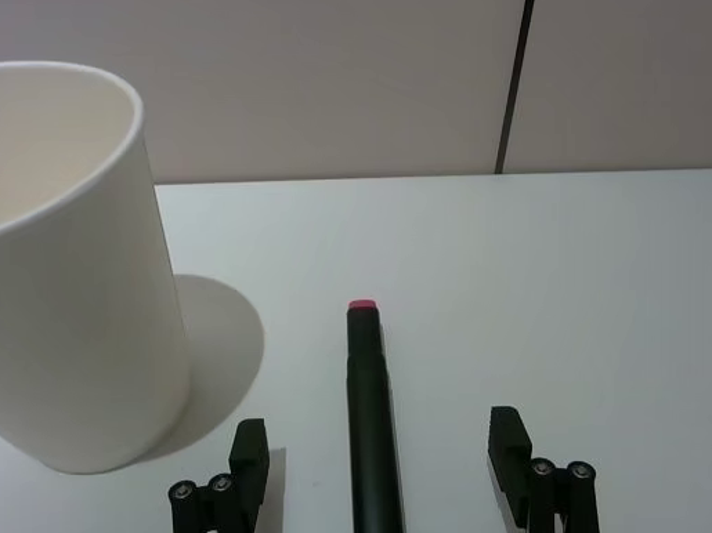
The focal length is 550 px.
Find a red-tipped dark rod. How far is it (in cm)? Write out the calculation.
Position in the image: (365, 367)
Opposite edges: (349, 422), (393, 419)
Size in the image = sqrt((393 - 349)^2 + (422 - 419)^2) = 44 px
Physical size ≈ 1.5 cm
Distance from the camera = focal length * physical size / size in the image = 550 * 1.5 / 44 = 18.8 cm
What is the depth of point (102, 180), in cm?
12.2
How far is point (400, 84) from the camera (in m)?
0.270
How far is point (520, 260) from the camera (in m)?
0.264
